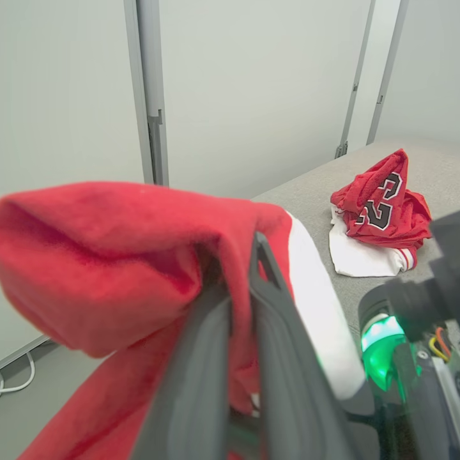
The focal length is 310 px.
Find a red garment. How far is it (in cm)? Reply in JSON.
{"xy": [387, 216], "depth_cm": 46.9}
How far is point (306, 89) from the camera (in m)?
1.139
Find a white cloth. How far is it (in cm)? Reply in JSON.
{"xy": [361, 260], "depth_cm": 47.7}
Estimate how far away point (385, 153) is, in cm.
97.1
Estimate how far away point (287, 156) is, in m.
1.225
